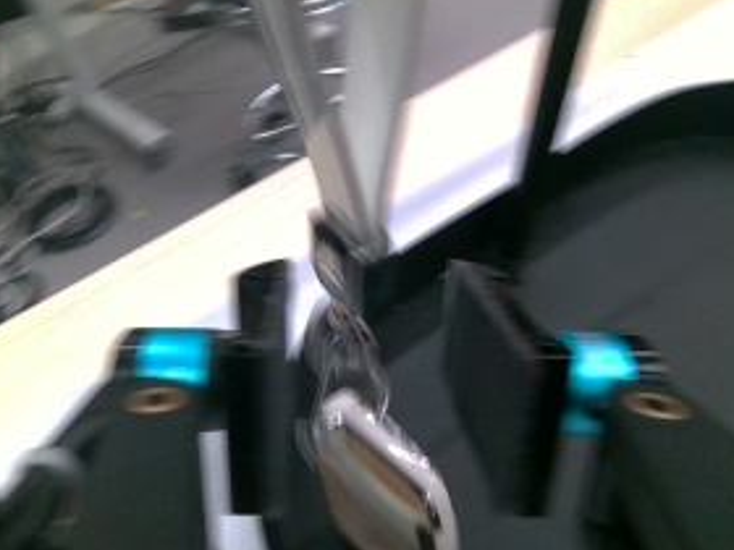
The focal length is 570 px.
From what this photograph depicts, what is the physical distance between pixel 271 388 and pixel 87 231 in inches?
54.10

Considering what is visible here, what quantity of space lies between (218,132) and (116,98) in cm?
44.4

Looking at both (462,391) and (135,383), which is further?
(462,391)

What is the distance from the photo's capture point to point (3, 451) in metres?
0.210

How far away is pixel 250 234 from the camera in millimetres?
300

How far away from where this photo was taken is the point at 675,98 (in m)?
0.267

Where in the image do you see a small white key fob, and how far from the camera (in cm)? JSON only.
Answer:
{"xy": [381, 483], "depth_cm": 10.2}

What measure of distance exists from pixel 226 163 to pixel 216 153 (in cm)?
6.3

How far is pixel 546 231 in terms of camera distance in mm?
257

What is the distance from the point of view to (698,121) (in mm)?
278

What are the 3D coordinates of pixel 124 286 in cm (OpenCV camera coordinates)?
(-12.6, 0.6, 28.6)

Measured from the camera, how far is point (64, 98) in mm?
1646

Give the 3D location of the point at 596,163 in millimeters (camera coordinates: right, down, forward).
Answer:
(102, -50, 266)

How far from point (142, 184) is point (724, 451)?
1.484 meters

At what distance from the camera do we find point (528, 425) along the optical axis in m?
0.083

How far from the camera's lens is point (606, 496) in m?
0.074

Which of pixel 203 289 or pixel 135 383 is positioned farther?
pixel 203 289
